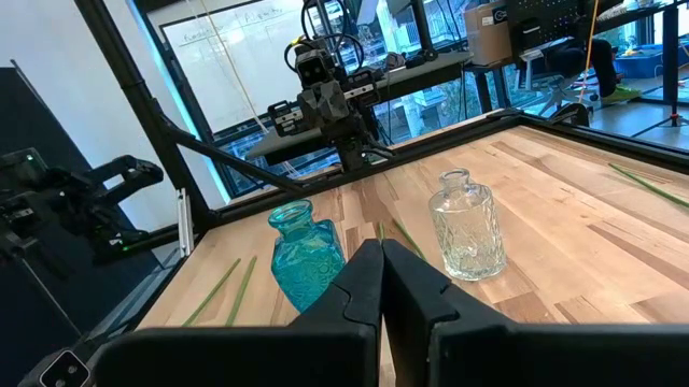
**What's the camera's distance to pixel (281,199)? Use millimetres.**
about 786 mm

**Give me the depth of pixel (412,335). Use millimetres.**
about 72 mm

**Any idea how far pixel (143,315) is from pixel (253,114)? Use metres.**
about 2.863 m

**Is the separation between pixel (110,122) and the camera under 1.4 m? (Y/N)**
N

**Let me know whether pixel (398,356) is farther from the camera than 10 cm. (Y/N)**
N

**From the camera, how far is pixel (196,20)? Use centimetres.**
about 298.9 cm

